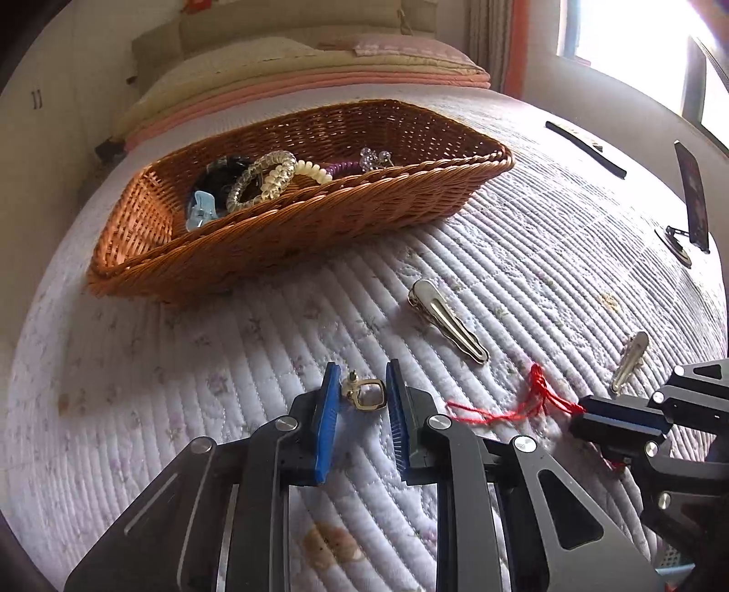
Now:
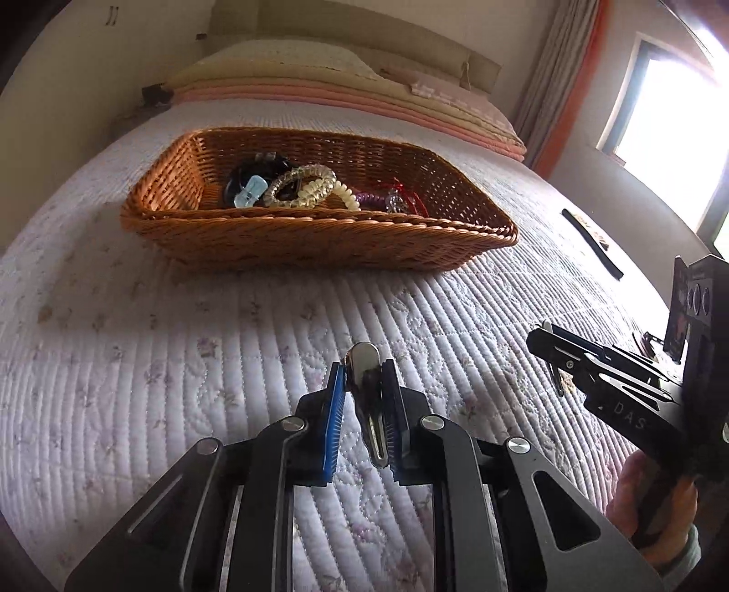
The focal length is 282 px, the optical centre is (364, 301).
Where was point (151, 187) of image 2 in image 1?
[112, 242]
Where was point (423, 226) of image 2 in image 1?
[404, 176]
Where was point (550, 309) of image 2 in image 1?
[568, 226]
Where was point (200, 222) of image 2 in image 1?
[160, 260]
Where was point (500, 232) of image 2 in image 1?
[493, 158]
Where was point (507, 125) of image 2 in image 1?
[463, 57]
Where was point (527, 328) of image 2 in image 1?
[553, 254]
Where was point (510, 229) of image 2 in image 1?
[503, 152]
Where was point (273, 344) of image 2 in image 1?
[285, 359]
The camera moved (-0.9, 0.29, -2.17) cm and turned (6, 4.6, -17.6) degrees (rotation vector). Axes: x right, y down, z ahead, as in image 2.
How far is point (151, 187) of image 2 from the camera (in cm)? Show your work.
Match in image 1: (112, 242)
Lens distortion: too large to triangulate
Depth by eye ≈ 13.2 cm
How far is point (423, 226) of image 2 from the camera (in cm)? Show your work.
Match in image 1: (404, 176)
Lens distortion: too large to triangulate
Depth by eye ≈ 15.8 cm
